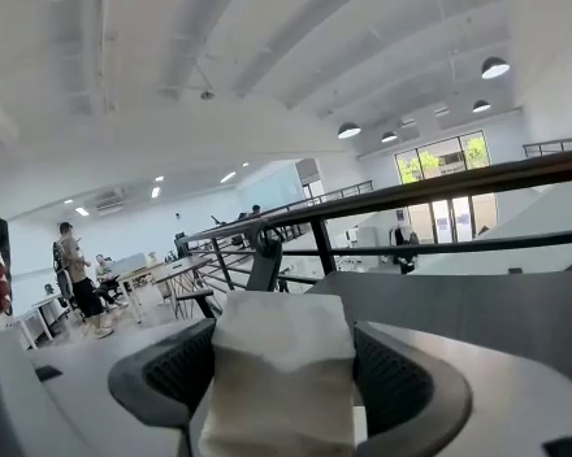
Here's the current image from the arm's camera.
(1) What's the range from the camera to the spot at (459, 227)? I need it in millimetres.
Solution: 6455
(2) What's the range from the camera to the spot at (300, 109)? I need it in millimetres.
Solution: 5194
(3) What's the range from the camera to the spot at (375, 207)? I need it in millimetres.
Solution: 676
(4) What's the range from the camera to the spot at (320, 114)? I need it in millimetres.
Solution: 5611
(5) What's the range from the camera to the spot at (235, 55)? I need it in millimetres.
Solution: 2780
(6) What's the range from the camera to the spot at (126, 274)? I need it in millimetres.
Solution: 2710
